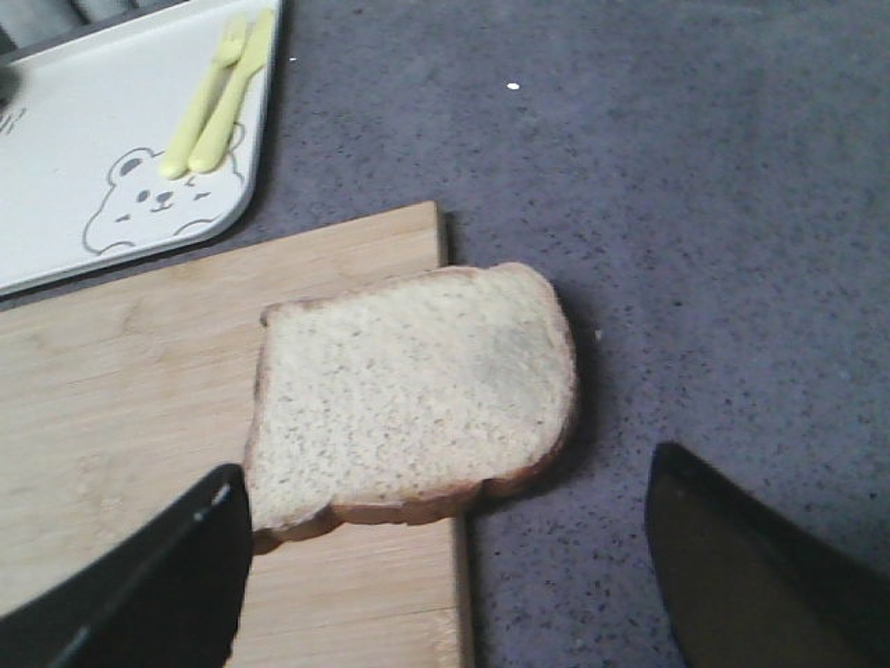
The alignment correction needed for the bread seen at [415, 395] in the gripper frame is 1 cm to the left and 5 cm down.
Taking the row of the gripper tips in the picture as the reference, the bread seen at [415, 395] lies above it.
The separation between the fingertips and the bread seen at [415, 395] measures 16 cm.
